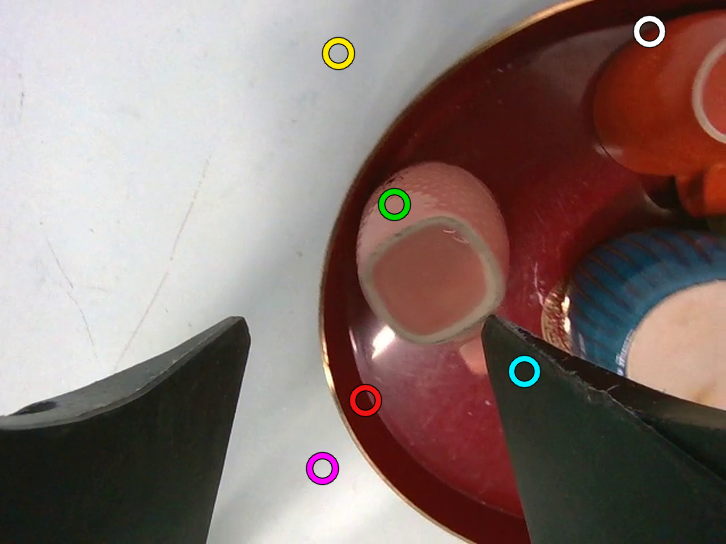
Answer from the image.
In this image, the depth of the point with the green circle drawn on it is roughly 18 cm.
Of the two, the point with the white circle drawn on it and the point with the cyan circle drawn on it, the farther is the point with the white circle drawn on it.
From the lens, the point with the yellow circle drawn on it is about 21 cm away.
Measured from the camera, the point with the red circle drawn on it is 26 cm away.
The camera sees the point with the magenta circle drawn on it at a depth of 29 cm.
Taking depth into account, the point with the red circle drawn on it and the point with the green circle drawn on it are 13 cm apart.
